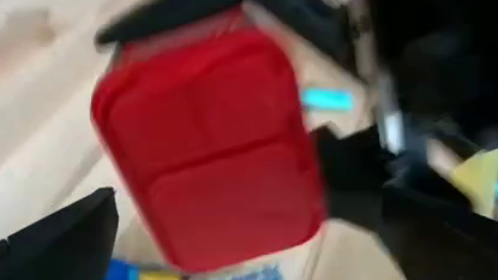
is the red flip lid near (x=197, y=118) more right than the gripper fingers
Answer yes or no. no
